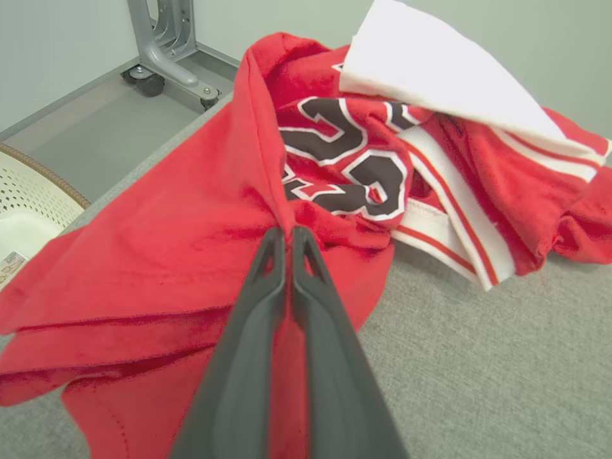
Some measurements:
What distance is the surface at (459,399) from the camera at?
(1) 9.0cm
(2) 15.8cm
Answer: (2) 15.8cm
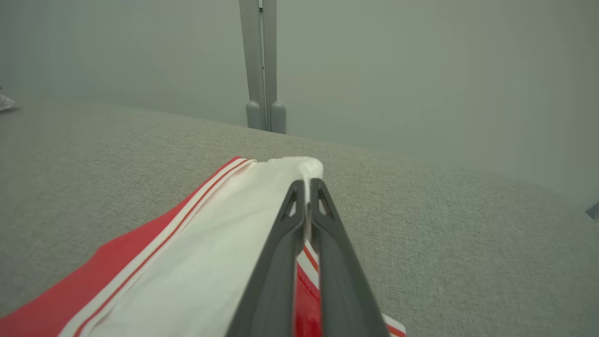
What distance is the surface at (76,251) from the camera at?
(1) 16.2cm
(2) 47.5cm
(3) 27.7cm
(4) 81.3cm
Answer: (1) 16.2cm
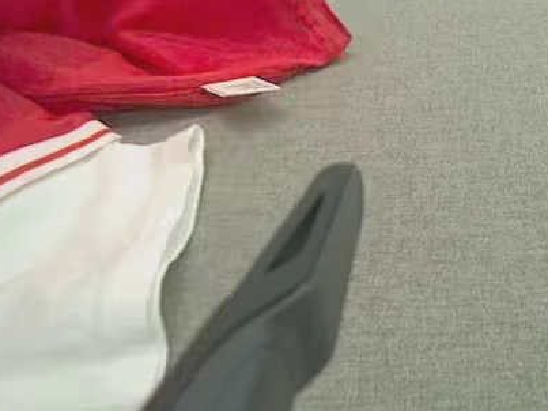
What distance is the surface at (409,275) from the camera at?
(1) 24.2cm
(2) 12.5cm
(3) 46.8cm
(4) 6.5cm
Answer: (1) 24.2cm
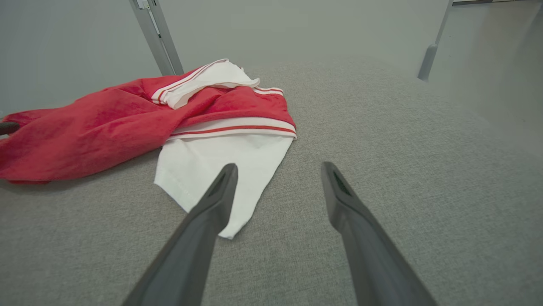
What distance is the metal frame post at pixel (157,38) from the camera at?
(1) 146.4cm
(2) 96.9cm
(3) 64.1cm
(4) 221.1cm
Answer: (3) 64.1cm
